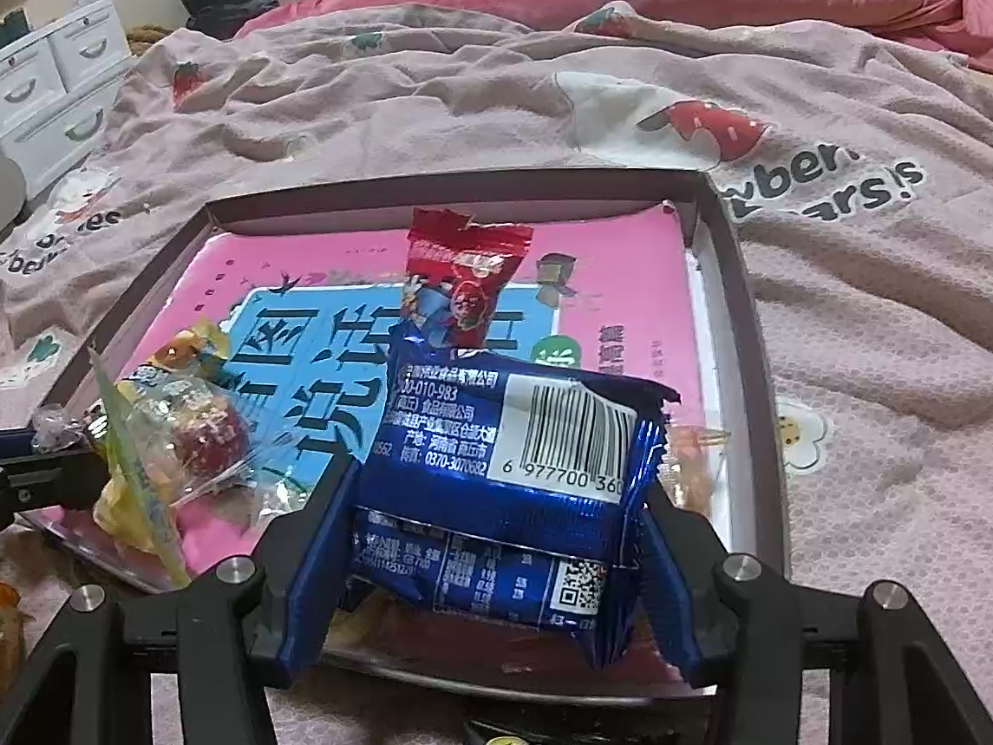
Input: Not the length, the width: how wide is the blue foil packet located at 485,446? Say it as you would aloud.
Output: four centimetres
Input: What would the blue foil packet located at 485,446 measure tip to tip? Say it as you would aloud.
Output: six centimetres
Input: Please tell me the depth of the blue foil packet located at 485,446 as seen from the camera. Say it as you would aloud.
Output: ten centimetres
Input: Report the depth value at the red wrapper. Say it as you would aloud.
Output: fifteen centimetres
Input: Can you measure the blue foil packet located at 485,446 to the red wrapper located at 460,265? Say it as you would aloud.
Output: six centimetres
